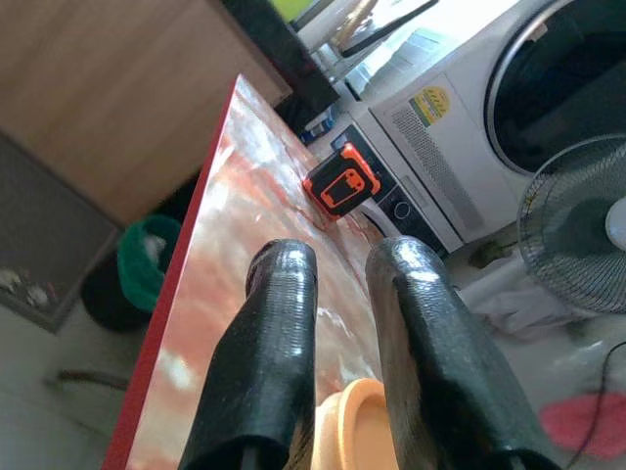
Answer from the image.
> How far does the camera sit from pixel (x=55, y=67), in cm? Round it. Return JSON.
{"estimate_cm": 84}
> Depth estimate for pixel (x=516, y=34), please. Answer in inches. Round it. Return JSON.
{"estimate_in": 32}
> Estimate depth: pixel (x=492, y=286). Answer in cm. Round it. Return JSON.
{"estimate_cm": 84}
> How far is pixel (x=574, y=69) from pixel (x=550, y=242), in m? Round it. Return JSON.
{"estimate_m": 0.43}
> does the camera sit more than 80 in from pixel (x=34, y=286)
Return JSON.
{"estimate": false}
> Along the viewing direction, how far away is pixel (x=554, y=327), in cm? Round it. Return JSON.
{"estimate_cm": 94}
